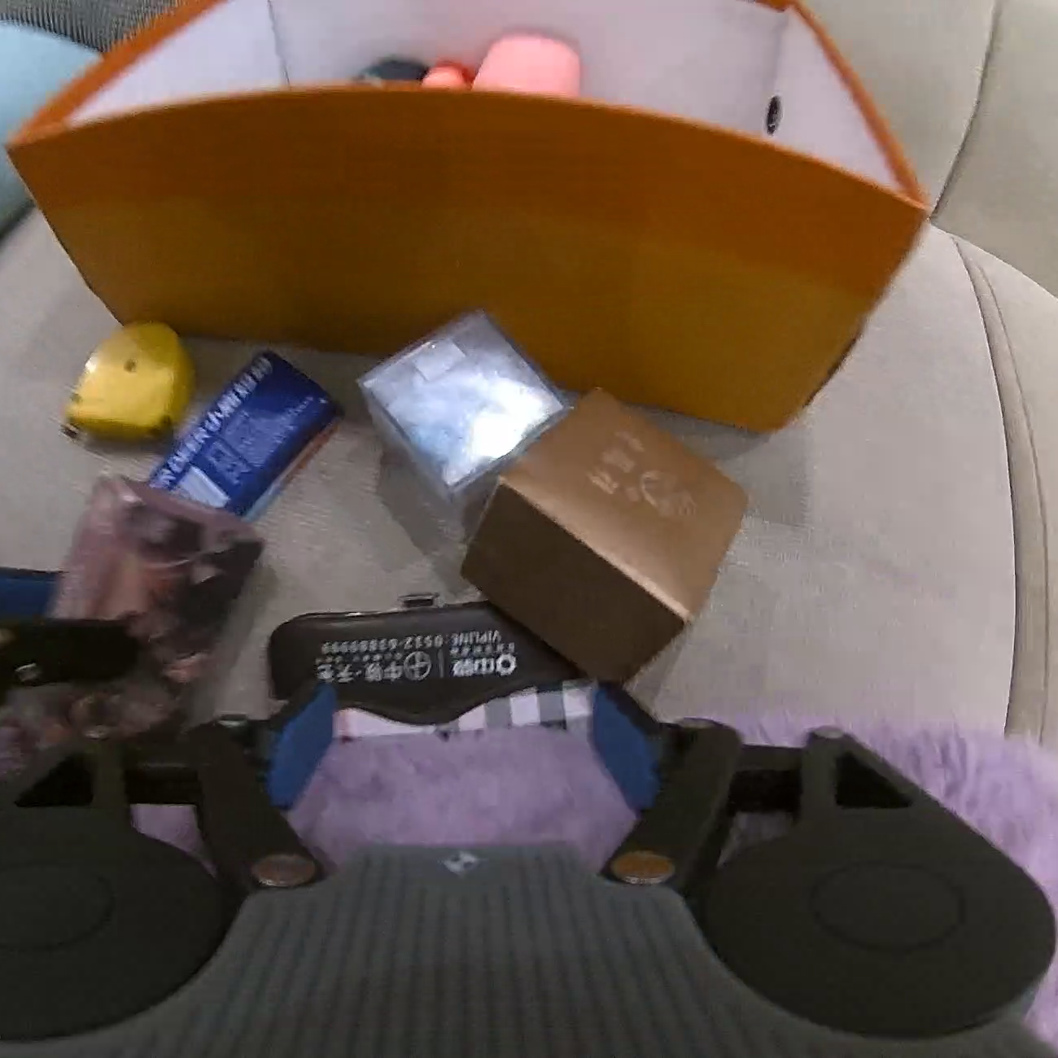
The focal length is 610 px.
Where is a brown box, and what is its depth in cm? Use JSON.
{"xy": [599, 541], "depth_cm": 12.7}
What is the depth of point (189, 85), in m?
0.193
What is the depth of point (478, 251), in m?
0.157
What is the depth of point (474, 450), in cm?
15.0
